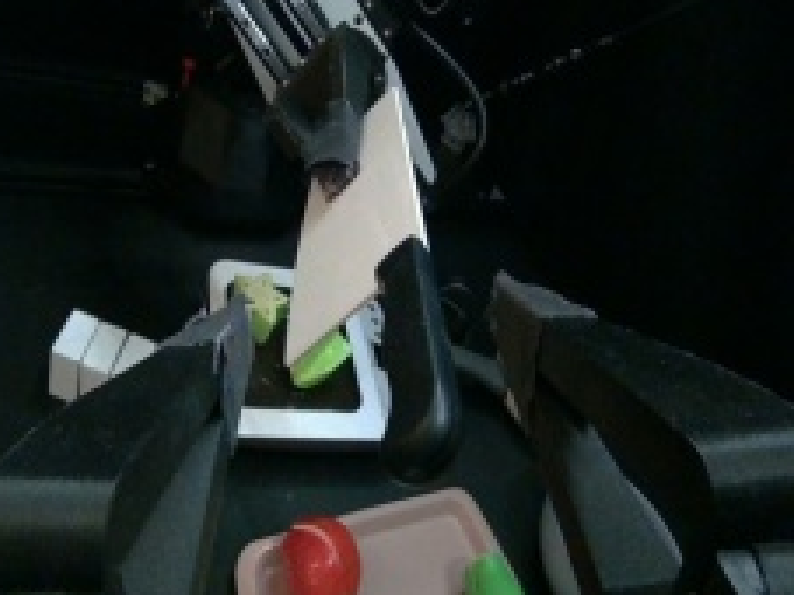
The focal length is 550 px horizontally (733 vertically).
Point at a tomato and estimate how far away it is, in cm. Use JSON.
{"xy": [320, 572], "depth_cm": 33.7}
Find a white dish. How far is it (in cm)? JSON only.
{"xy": [292, 390], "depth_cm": 42.3}
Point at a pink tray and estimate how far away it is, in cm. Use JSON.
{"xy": [386, 544], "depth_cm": 41.3}
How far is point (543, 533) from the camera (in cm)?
42.9
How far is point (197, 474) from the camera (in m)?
0.115
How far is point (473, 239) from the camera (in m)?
0.713
